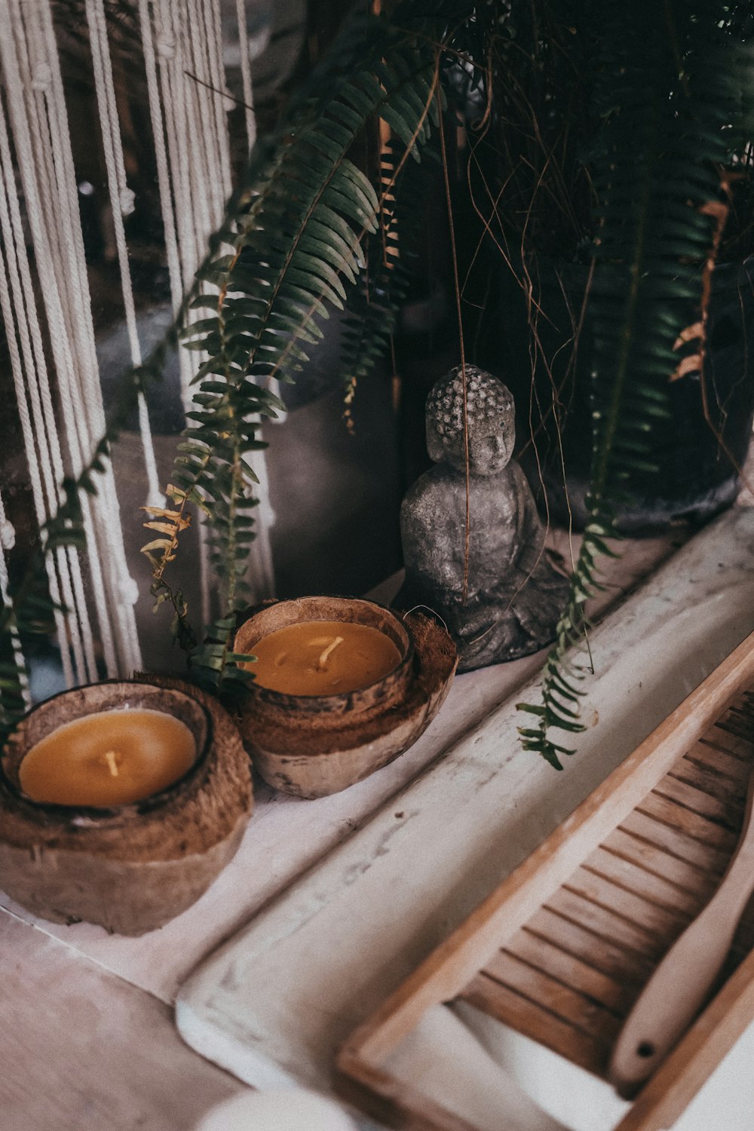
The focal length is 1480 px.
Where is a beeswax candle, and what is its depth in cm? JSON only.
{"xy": [108, 759], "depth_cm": 68.8}
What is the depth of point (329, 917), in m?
0.70
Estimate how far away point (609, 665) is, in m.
0.86
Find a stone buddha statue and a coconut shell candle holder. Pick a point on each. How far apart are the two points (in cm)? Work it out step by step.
Stone buddha statue: pixel (495, 531), depth ~ 85.2 cm
Coconut shell candle holder: pixel (345, 701), depth ~ 72.3 cm
Difference in the image plane ~ 12.0 cm
Depth difference = 85.2 - 72.3 = 12.9 cm
Distance = sqrt(difference in the image plane**2 + depth difference**2) = sqrt(12.0**2 + 12.9**2) = 17.6 cm
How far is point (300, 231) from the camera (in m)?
0.70
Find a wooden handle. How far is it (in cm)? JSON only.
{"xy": [670, 999], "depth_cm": 63.1}
